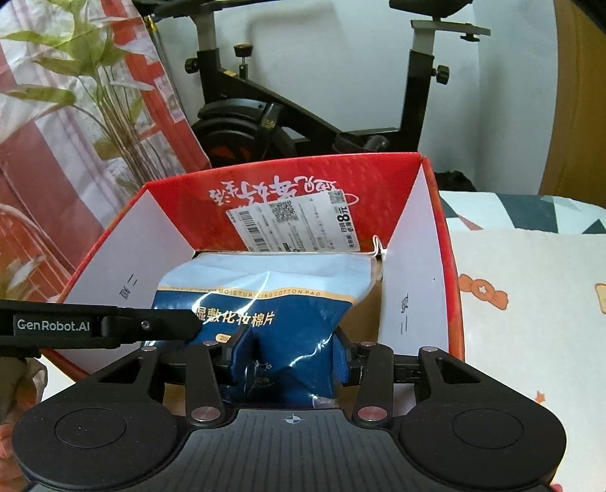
Estimate the true distance between the surface at (231,363) and the black exercise bike at (303,114).
A. 1.367 metres
B. 0.763 metres
=> B. 0.763 metres
Estimate the true distance between the surface at (442,259) and the open red cardboard box at (303,178).
A. 0.249 metres
B. 0.144 metres
C. 0.084 metres
D. 0.048 metres
=> B. 0.144 metres
Estimate the true distance between the surface at (226,120) and the surface at (363,350).
A. 0.825 metres
B. 0.564 metres
C. 0.385 metres
D. 1.208 metres
=> A. 0.825 metres
Estimate the true distance between the surface at (106,167) and the surface at (391,104).
A. 1.654 metres
B. 0.889 metres
=> B. 0.889 metres
The surface at (442,259) or the black exercise bike at (303,114): which one is nearer the camera?
A. the surface at (442,259)
B. the black exercise bike at (303,114)
=> A. the surface at (442,259)
Looking at this photo, what's the depth of the open red cardboard box at (303,178)?
A. 0.237 metres
B. 0.148 metres
=> A. 0.237 metres
Camera-to-surface at (231,363) range?
A. 0.050 metres
B. 0.099 metres
=> B. 0.099 metres
Depth difference? the surface at (226,120) vs. the surface at (363,350).
A. 1.137 metres
B. 1.992 metres
C. 0.649 metres
=> C. 0.649 metres
